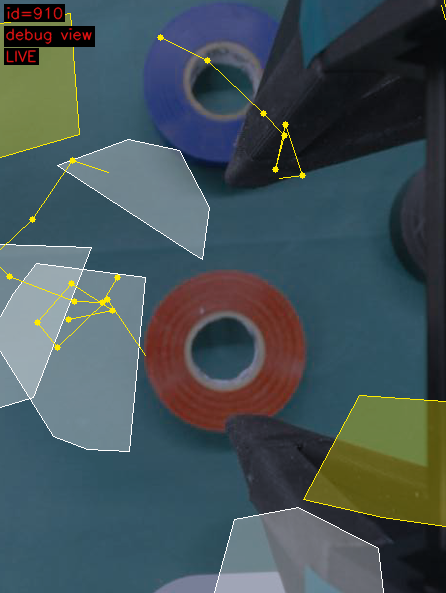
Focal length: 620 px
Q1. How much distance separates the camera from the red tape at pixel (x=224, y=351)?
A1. About 30.5 cm.

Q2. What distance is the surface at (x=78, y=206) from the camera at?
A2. About 30.7 cm.

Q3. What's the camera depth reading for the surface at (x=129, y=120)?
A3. About 30.9 cm.

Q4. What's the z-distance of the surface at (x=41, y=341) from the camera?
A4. About 30.4 cm.

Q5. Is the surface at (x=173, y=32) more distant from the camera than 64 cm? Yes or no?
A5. No.

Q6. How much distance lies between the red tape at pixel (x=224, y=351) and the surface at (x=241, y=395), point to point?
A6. About 2.8 cm.

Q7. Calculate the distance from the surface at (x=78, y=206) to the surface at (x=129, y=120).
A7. About 5.0 cm.

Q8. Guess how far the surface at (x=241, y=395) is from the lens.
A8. About 28.7 cm.

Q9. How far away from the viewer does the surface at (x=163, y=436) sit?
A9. About 30.3 cm.

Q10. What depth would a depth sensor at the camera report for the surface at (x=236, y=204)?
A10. About 30.9 cm.

